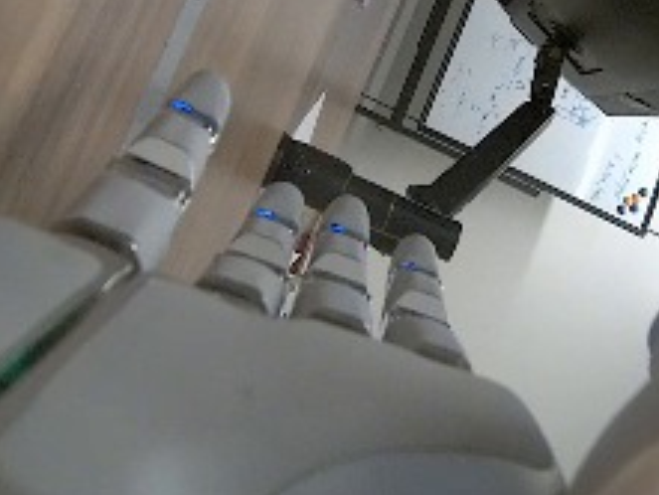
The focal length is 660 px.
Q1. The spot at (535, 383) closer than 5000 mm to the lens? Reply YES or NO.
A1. YES

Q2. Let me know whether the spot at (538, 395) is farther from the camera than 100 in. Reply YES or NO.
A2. NO

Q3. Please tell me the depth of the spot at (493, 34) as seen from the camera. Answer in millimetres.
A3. 1959 mm

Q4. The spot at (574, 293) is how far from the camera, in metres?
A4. 2.187 m

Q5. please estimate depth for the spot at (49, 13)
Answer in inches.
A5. 7.3 in

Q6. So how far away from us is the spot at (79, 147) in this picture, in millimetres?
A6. 235 mm

